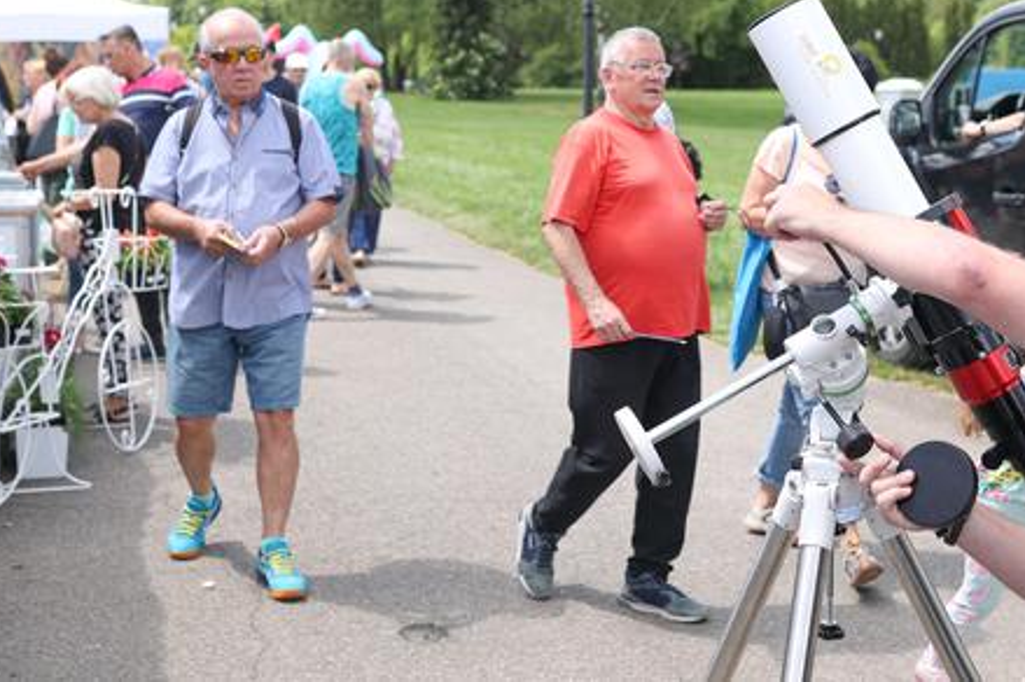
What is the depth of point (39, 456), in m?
6.238
